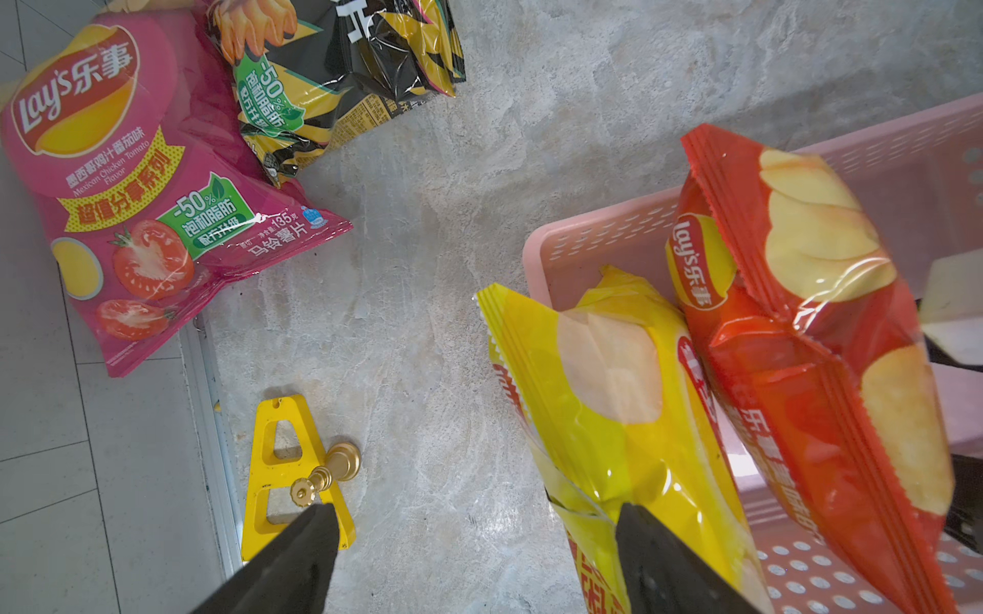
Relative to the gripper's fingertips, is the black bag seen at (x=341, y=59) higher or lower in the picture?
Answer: higher
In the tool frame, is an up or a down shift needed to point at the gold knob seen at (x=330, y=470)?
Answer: down
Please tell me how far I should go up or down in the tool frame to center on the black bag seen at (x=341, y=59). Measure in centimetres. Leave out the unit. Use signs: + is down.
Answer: -13.2
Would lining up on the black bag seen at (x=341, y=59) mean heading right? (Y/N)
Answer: N
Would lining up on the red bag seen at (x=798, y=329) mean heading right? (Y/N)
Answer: Y
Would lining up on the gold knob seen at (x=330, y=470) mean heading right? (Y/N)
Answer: N
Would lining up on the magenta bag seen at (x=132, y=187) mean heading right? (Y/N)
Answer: N
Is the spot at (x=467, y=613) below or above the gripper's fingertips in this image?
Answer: below
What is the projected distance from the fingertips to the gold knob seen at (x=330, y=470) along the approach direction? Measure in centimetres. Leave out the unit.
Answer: 13.2
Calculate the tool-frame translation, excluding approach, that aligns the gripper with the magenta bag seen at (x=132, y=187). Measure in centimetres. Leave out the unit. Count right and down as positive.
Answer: [-23.4, -6.0]
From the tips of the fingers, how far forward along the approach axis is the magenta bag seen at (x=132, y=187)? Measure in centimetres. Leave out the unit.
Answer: 18.5
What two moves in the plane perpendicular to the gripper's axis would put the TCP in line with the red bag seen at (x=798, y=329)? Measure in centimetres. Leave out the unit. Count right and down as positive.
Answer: [12.1, -2.7]
